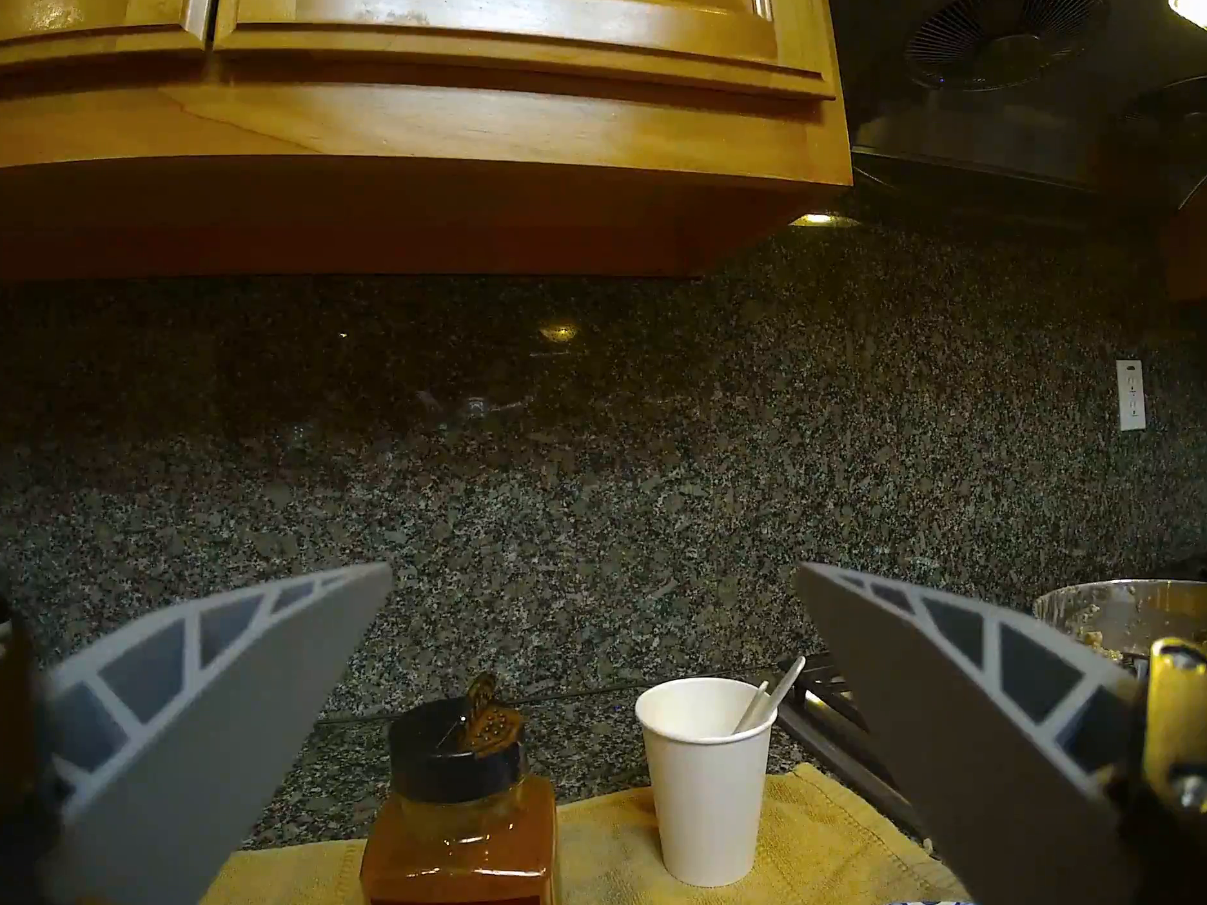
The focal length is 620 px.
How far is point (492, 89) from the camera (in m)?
0.386
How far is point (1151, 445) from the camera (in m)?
0.906
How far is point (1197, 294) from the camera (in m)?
0.883
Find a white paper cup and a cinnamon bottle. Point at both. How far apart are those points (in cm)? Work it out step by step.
White paper cup: at (703, 768), depth ≈ 34.2 cm
Cinnamon bottle: at (462, 843), depth ≈ 22.4 cm
Gap across the image ≈ 12.0 cm
Depth gap = 34.2 − 22.4 = 11.8 cm
Straight-line distance = √(gap across the image² + depth gap²) = √(12.0² + 11.8²) = 16.8 cm
